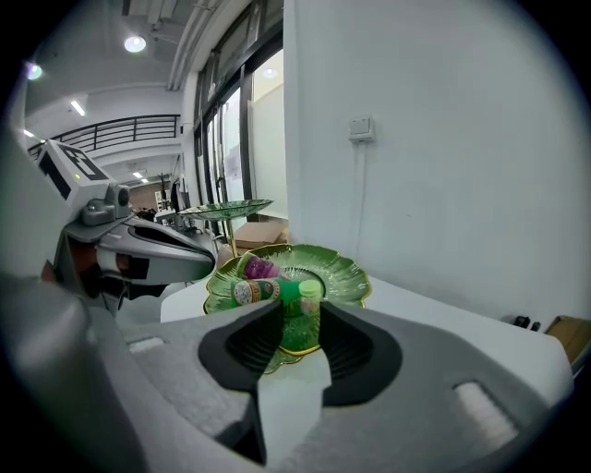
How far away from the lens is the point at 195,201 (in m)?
3.003

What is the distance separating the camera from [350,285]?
6.36 inches

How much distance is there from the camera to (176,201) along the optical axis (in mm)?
2770

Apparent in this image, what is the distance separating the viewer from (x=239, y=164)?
4.933 ft

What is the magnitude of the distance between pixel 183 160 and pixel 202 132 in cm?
109.2

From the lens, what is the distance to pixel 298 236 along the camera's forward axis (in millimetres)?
723

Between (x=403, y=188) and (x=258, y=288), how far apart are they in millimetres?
495

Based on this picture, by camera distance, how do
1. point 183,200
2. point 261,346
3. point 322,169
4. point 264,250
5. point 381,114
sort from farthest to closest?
point 183,200 → point 322,169 → point 381,114 → point 264,250 → point 261,346

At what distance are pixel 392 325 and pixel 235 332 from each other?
0.267 feet

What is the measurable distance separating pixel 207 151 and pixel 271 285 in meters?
3.170

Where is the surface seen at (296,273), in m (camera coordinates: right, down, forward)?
(-0.002, 0.063, 0.218)

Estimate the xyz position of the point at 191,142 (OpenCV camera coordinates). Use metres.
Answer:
(-2.643, -2.271, 2.598)

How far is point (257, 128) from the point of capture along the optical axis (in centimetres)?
121.3

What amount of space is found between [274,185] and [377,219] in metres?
1.007

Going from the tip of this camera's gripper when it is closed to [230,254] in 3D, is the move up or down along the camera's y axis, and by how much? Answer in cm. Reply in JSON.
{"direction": "down", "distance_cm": 6.3}

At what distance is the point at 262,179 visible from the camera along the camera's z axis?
135.1 centimetres

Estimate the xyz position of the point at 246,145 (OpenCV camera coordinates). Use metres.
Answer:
(-0.564, -0.962, 1.317)

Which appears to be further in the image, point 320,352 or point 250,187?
point 250,187

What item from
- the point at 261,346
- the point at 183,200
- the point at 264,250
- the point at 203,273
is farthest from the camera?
the point at 183,200

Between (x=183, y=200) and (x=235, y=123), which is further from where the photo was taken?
(x=183, y=200)

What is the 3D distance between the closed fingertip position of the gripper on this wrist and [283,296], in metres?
0.035

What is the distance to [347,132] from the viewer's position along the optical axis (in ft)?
1.435

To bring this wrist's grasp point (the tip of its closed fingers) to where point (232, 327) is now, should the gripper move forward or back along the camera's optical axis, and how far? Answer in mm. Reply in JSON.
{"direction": "back", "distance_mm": 53}

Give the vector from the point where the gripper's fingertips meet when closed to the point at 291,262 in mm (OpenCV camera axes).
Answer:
(-5, -3, 136)

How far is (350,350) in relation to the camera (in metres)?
0.067

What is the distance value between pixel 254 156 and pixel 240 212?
4.788 feet
